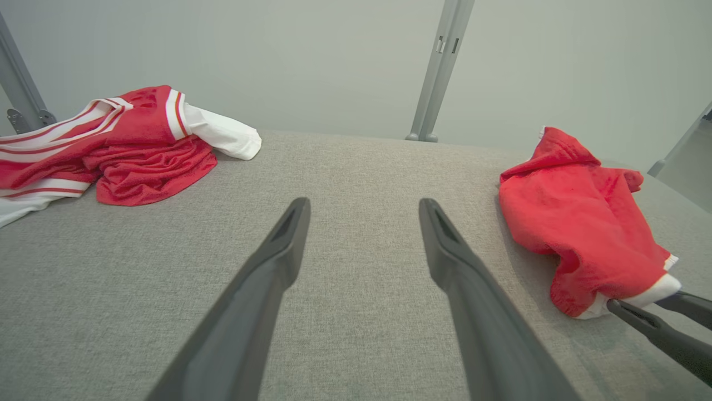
Please give distance of pixel <409, 374> from pixel <226, 208>. Use cm. Use a full sentence.

Going straight from pixel <409, 374> to pixel <226, 208> covers 21.4 centimeters.

ok so pixel <409, 374> and pixel <625, 216>, which one is further away from the camera in this shot
Use a full sentence.

Ranking pixel <409, 374> and pixel <625, 216> by depth, the farther comes out as pixel <625, 216>.

Next: pixel <201, 14> or pixel <559, 187>, which is closer to the camera? Use a full sentence.

Of pixel <201, 14> and pixel <559, 187>, the camera is closer to pixel <559, 187>.

what is distance of pixel <186, 209> to the camera
Use cm. Use a full sentence.

From the viewpoint of this photo, pixel <186, 209> is 25.9 centimeters away.

Determine the distance from pixel <625, 216> to pixel <186, 209>. Use cm. Tell me briefly.

Straight-line distance, pixel <625, 216> to pixel <186, 209>: 44.6 centimeters.

Say the depth of pixel <220, 223>. Use cm. Use a full sentence.

Seen from the camera, pixel <220, 223> lies at a depth of 24.9 centimeters.

